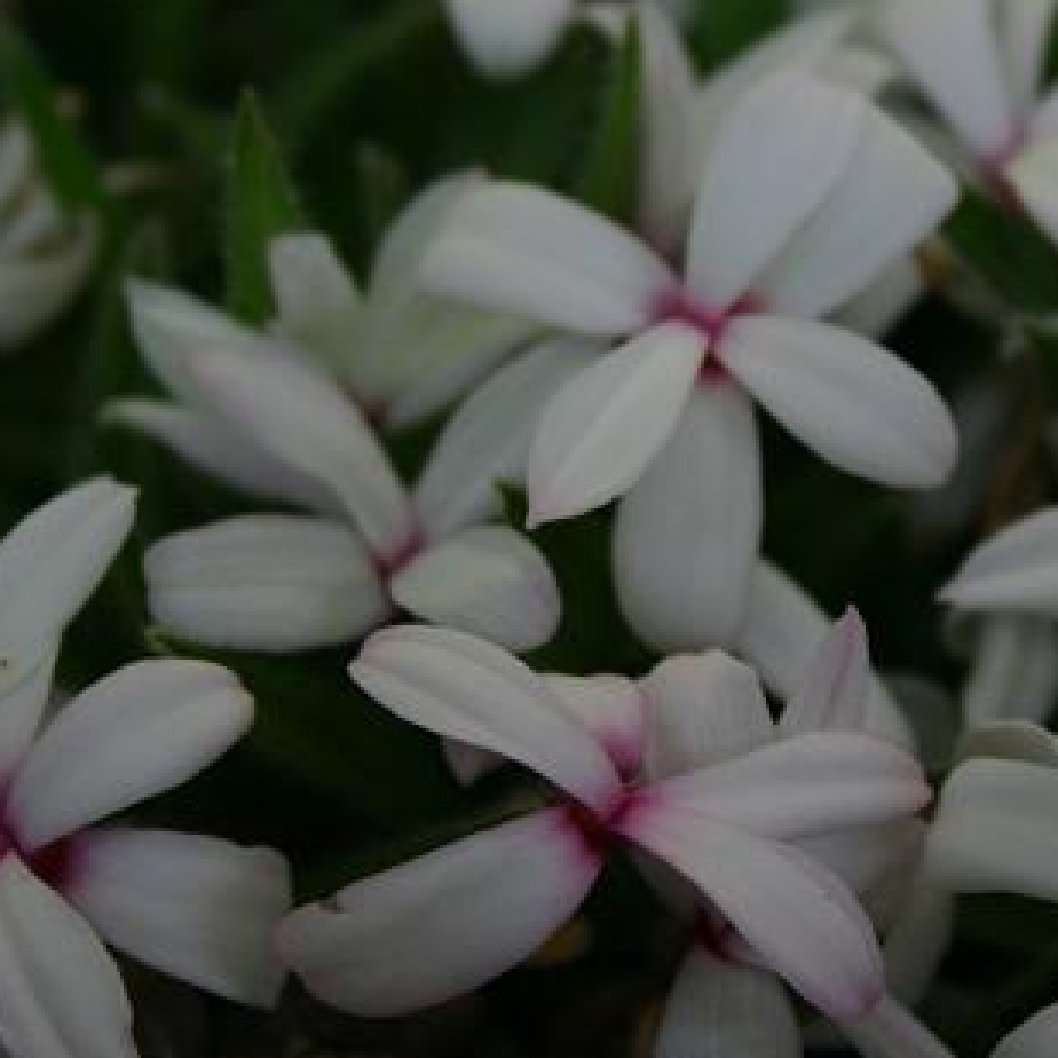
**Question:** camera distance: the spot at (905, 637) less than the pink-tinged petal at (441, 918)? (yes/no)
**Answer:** No.

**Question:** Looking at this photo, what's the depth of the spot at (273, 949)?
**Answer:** Around 19.2 cm.

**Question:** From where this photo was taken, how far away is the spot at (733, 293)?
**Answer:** Around 19.7 cm.

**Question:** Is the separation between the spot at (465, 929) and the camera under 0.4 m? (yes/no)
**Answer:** Yes.

